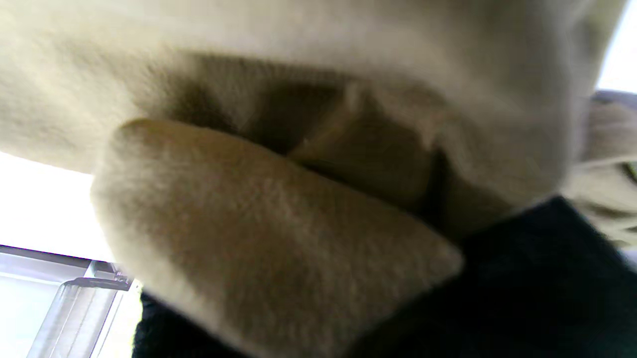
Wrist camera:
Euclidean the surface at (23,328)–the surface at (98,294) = 4.3 inches
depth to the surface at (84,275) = 19.2 inches
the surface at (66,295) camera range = 18.4 inches
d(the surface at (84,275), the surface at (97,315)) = 3.0 inches
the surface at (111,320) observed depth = 18.7 inches
